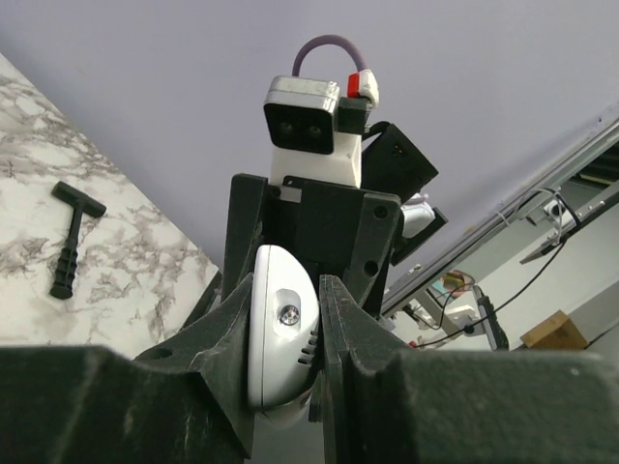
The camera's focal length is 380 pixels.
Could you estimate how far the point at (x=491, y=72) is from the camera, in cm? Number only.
70.7

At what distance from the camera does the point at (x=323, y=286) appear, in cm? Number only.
13.1

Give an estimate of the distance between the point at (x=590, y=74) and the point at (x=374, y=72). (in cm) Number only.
40.6

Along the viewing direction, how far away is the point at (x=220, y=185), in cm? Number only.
78.3

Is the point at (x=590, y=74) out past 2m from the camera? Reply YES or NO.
NO

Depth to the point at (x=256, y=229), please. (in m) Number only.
0.222

